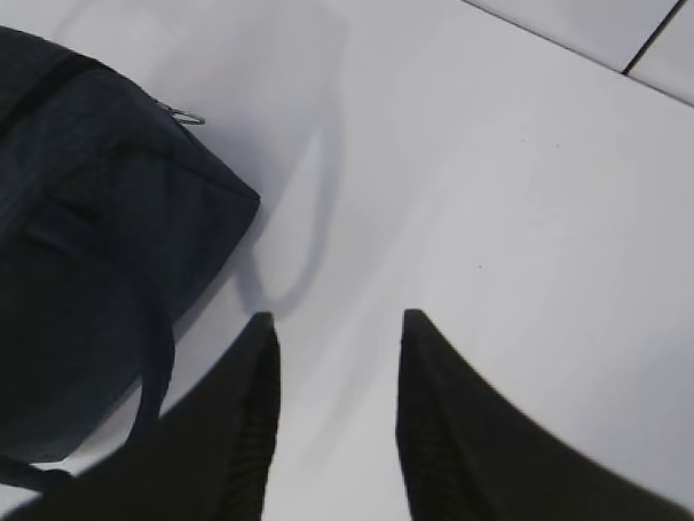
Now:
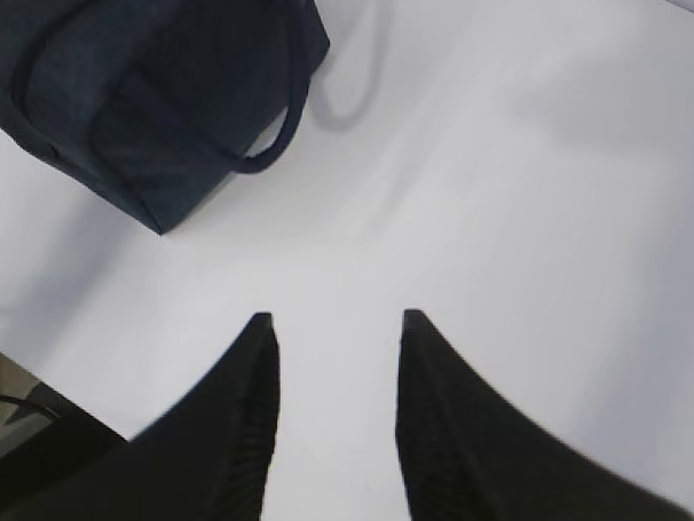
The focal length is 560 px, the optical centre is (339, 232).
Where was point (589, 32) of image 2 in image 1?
[608, 174]
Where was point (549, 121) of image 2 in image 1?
[547, 307]
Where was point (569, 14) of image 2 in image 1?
[580, 147]
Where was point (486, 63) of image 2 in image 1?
[463, 221]
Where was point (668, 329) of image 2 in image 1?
out of view
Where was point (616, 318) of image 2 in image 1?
out of view
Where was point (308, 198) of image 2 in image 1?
hidden
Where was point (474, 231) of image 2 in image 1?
hidden
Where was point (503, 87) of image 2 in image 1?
[485, 256]
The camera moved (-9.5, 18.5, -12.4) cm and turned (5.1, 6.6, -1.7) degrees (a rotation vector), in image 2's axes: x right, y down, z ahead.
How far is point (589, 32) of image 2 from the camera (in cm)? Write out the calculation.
Match in image 1: (608, 174)
Lens distortion: small
With the camera's turn undone = (608, 174) rotated by (-5.1, -6.6, 1.7) degrees = (532, 232)
Disparity in y = 232 − 32 = 200 px
Pixels from centre = 232 − 232 = 0 px
Depth = (focal length × move down − pixels from centre × move ahead) ÷ disparity = (560 × 18.5 − 0 × (-12.4)) ÷ 200 = (10360 − 0) ÷ 200 = 10360 ÷ 200 = 51.8 cm
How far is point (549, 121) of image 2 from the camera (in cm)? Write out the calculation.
Match in image 1: (547, 307)
Lens distortion: small
With the camera's turn undone = (547, 307) rotated by (-5.1, -6.6, 1.7) degrees = (476, 360)
Disparity in y = 360 − 121 = 239 px
Pixels from centre = 360 − 232 = 128 px
Depth = (focal length × move down − pixels from centre × move ahead) ÷ disparity = (560 × 18.5 − 128 × (-12.4)) ÷ 239 = (10360 − (-1587.2)) ÷ 239 = 11947.2 ÷ 239 = 50.0 cm
